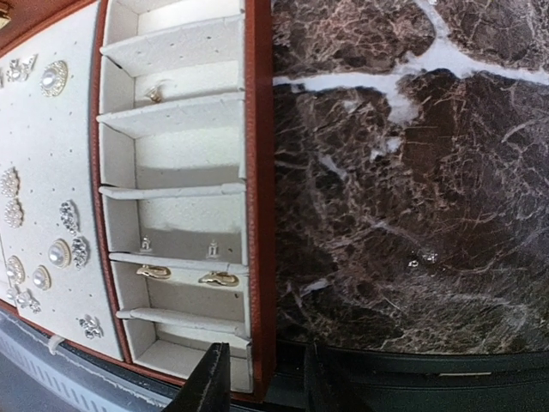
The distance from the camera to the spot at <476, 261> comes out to eighty-seven millimetres.
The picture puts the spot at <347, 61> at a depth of eighty-eight millimetres.
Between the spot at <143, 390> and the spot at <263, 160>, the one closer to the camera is the spot at <263, 160>.
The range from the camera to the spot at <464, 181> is eighty-five millimetres.
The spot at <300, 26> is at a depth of eighty-nine millimetres.
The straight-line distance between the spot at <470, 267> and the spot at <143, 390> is one hundred seventy millimetres.
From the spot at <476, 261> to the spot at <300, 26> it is one hundred five millimetres.
